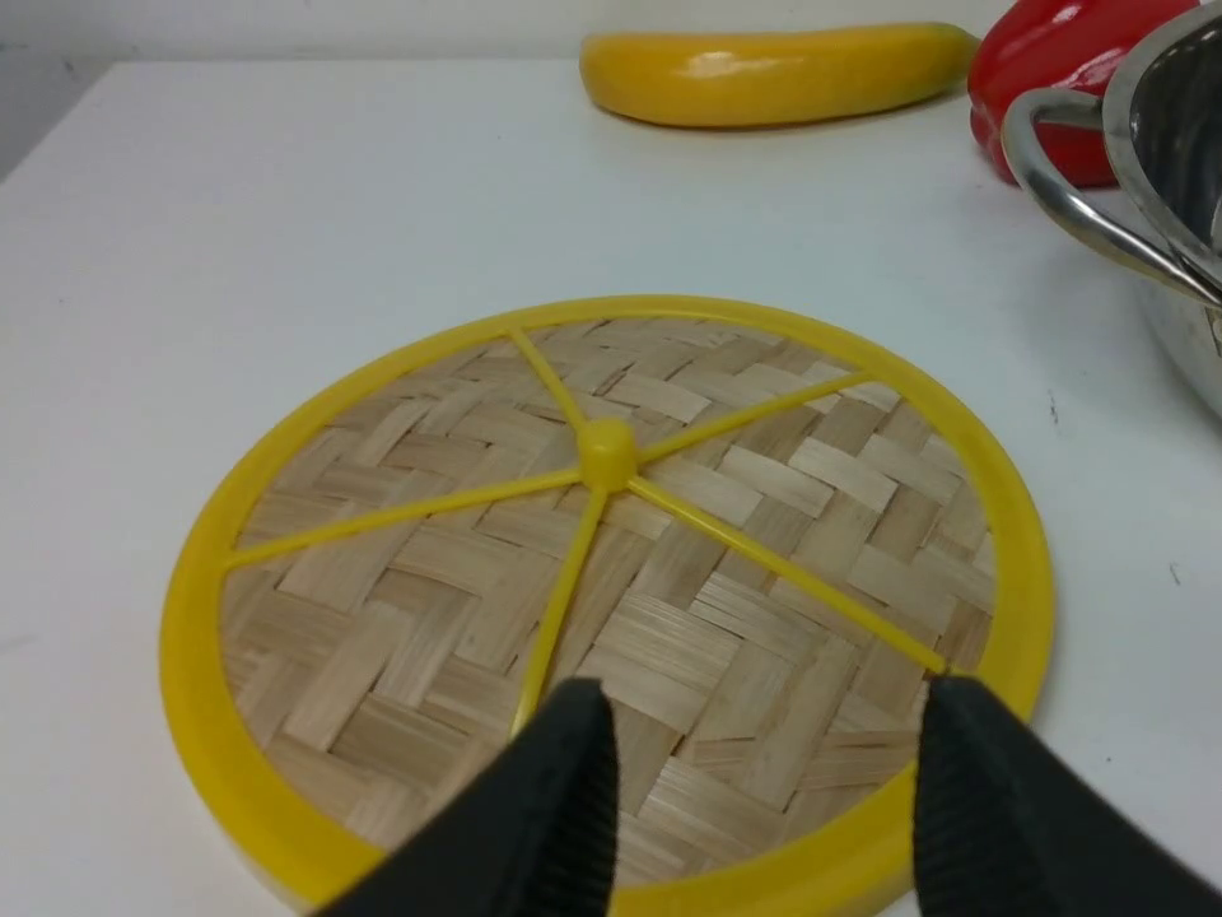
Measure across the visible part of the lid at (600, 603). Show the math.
Real span ~ 21.6 cm
Edge pixels: (170, 586), (1056, 623)
Span in the image = sqrt((1056 - 170)**2 + (623 - 586)**2) = 887 px
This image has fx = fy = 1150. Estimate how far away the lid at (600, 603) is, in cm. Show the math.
Distance = focal length * real span / span in the image = 1150 * 21.6 / 887 = 28.0 cm
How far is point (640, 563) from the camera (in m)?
0.270
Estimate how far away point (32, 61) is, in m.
0.542
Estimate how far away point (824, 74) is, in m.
0.471
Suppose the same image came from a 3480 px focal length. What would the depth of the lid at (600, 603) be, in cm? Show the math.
Distance = focal length * real span / span in the image = 3480 * 21.6 / 887 = 84.7 cm
